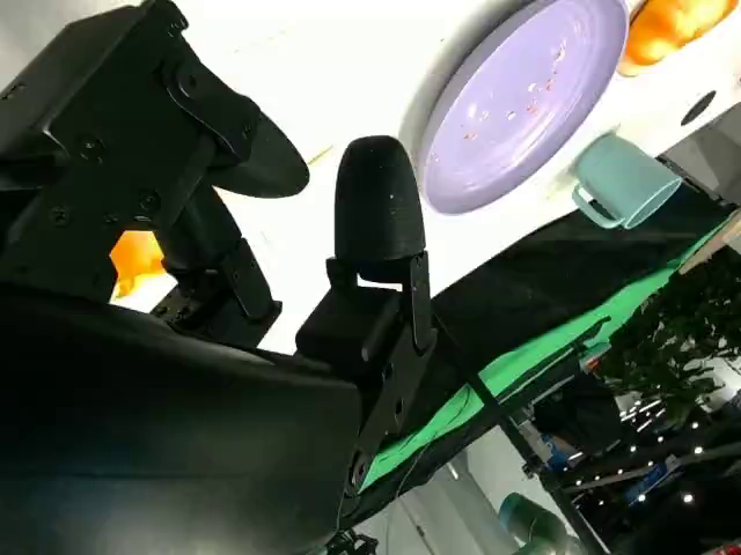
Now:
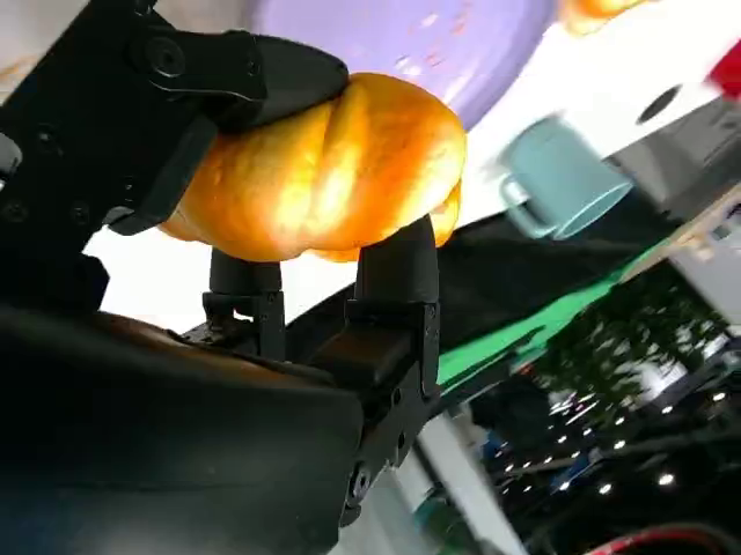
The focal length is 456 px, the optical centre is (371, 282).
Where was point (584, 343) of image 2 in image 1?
[647, 342]
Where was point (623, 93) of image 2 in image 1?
[666, 106]
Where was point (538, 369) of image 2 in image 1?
[603, 370]
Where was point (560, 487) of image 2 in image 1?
[639, 498]
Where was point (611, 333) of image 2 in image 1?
[674, 330]
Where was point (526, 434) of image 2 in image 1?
[596, 438]
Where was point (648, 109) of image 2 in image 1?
[689, 113]
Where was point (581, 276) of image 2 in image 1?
[642, 267]
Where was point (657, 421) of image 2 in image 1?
[737, 422]
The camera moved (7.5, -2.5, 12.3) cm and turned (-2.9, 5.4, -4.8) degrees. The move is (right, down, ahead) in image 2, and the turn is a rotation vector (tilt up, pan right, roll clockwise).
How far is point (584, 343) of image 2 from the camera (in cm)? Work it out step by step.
Match in image 1: (647, 342)
Lens distortion: small
Corrected for the turn = (647, 342) rotated by (2.9, -5.4, 4.8) degrees = (585, 336)
Disparity in y = 336 - 343 = -7 px, too small to triangulate
Depth by eye ≈ 336.9 cm
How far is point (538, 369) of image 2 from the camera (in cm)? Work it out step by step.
Match in image 1: (603, 370)
Lens distortion: small
Corrected for the turn = (603, 370) rotated by (2.9, -5.4, 4.8) degrees = (543, 360)
Disparity in y = 360 - 369 = -9 px, too small to triangulate
Depth by eye ≈ 350.4 cm
